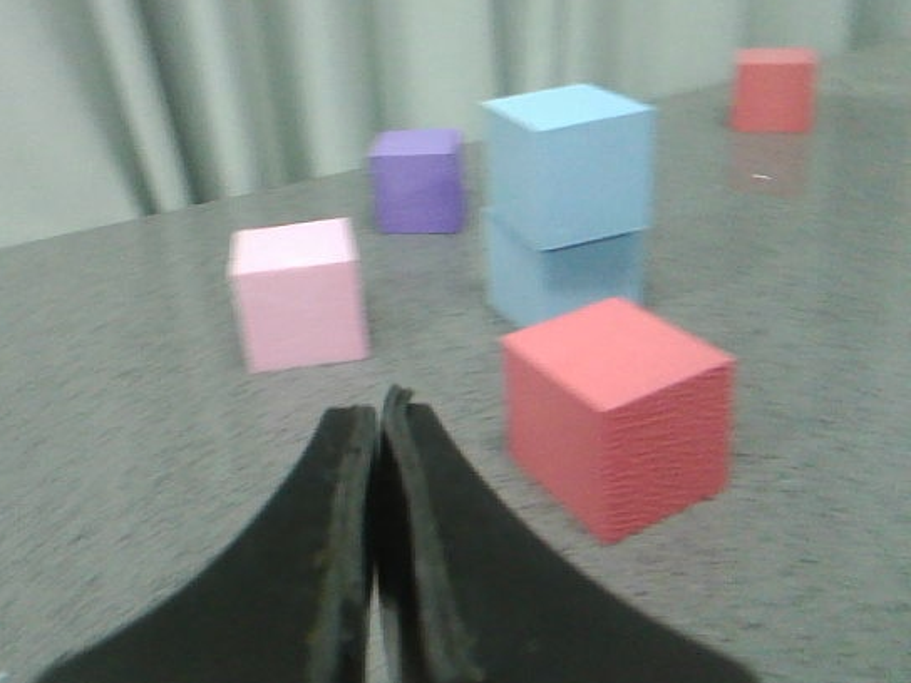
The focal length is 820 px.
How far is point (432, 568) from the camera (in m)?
0.076
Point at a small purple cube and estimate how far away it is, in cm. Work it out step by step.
Location: (417, 164)
Edges: (416, 129), (416, 231)
Size in the image = 231 - 129 = 102 px
True size ≈ 7.7 cm
Distance from the camera = focal length * true size / size in the image = 820 * 7.7 / 102 = 61.9 cm
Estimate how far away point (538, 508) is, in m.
0.322
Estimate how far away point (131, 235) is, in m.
0.639
